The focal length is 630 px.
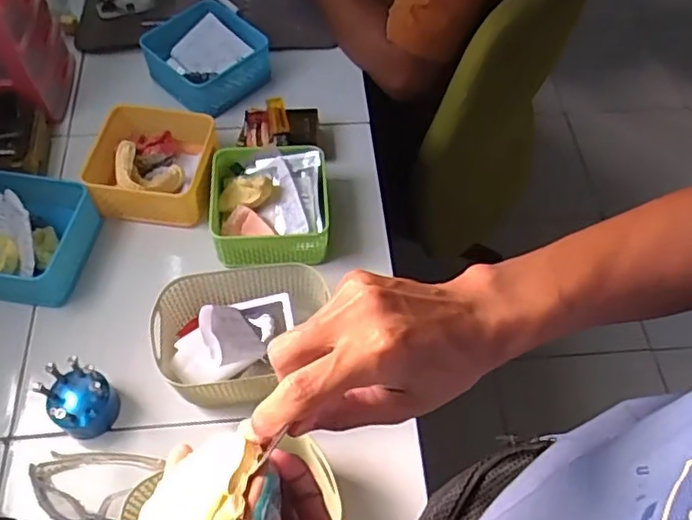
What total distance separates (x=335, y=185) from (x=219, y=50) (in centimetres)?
26.4

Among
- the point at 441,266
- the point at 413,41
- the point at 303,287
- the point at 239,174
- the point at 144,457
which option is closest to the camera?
the point at 144,457

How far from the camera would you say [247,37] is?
2.858 ft

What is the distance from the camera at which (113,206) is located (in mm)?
727

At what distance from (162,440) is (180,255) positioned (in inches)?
10.67

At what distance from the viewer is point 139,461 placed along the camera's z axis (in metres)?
0.602

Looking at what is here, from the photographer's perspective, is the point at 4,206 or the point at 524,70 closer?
the point at 4,206

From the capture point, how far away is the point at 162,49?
34.34 inches

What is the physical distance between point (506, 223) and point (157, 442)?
107.1 cm

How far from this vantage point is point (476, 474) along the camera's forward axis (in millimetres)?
486

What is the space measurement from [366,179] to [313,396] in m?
0.558

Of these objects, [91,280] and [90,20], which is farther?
[90,20]

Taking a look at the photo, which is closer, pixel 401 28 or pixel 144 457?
pixel 144 457

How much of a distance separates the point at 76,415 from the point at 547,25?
0.853 m

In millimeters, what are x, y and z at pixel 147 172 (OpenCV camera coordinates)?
(-238, -105, 754)

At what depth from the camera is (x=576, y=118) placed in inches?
75.06

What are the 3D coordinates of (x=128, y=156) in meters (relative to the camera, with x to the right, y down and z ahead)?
(-0.248, -0.118, 0.718)

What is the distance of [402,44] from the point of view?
0.846 meters

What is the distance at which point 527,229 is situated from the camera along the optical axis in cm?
160.4

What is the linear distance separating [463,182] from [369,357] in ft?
3.646

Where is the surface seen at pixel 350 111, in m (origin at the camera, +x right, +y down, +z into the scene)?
(0.006, -0.210, 0.892)

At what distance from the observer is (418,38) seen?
33.14 inches

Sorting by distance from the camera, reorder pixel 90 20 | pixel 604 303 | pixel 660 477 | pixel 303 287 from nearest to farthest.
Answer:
1. pixel 660 477
2. pixel 604 303
3. pixel 303 287
4. pixel 90 20
